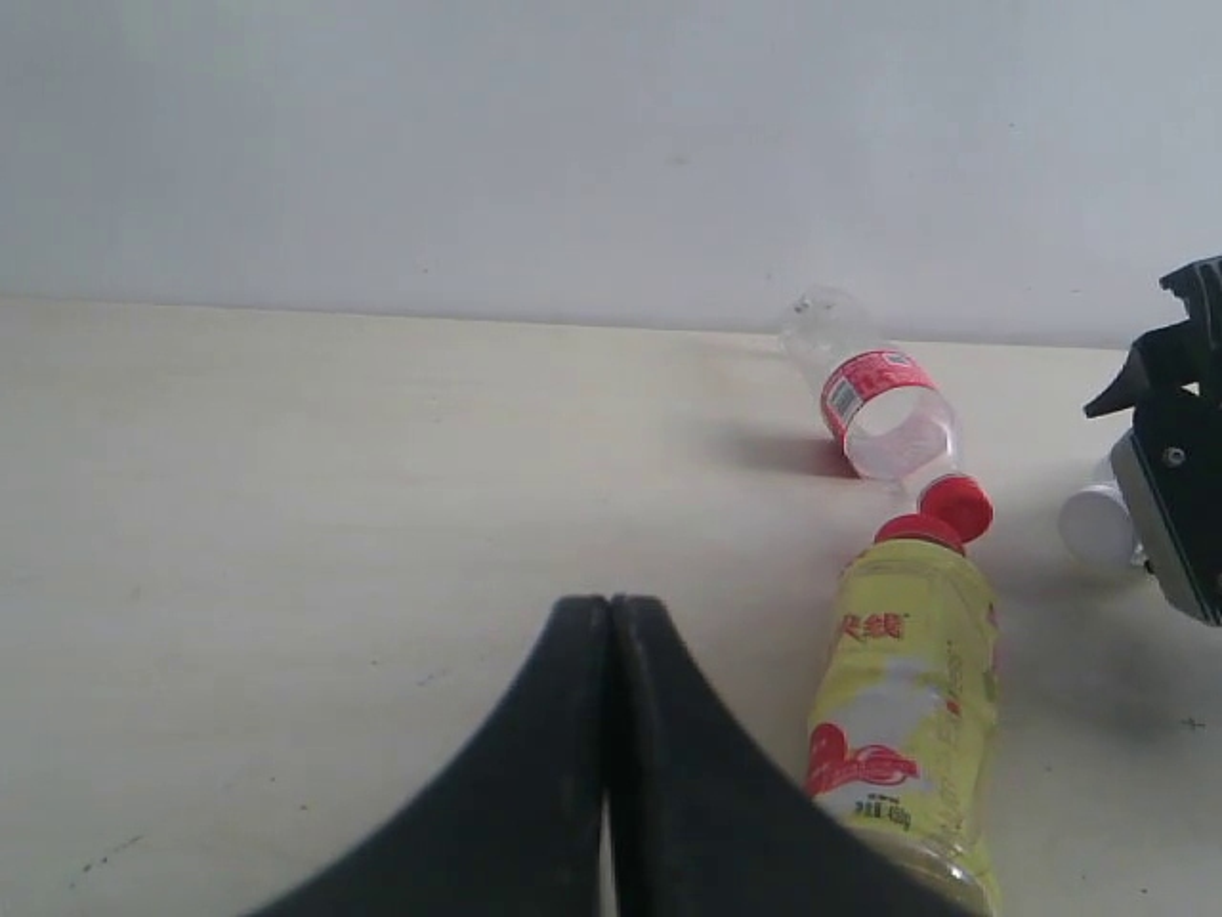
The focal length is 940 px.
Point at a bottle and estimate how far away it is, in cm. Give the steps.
Position in the image: (902, 725)
Endpoints: (809, 717), (996, 714)
Size in the image = sqrt((996 - 809)^2 + (717 - 714)^2) = 187 px
Actual size ≈ 6.3 cm
Depth = focal length * actual size / size in the image = 940 * 6.3 / 187 = 31.7 cm
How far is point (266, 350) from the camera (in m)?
0.612
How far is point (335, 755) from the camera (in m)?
0.343
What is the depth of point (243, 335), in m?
0.628
